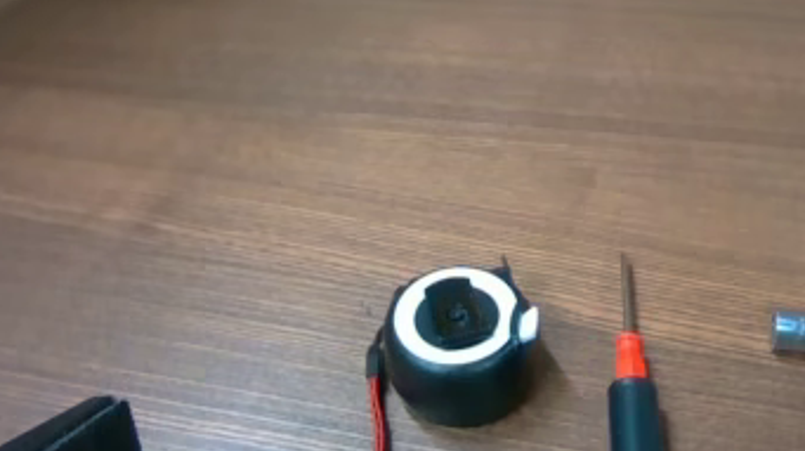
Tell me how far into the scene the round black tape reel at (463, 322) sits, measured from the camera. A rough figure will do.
27 centimetres
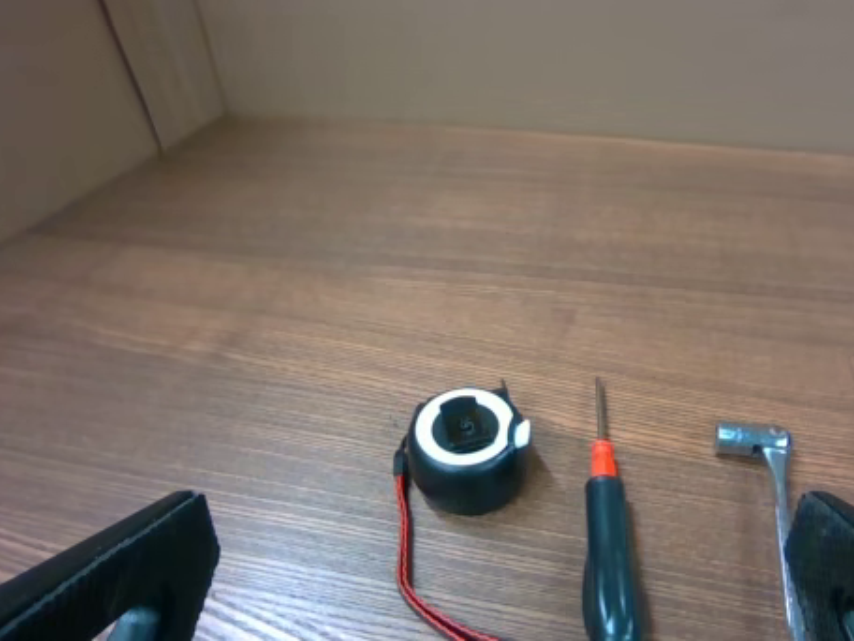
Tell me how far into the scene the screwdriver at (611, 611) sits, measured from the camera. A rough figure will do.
22 centimetres
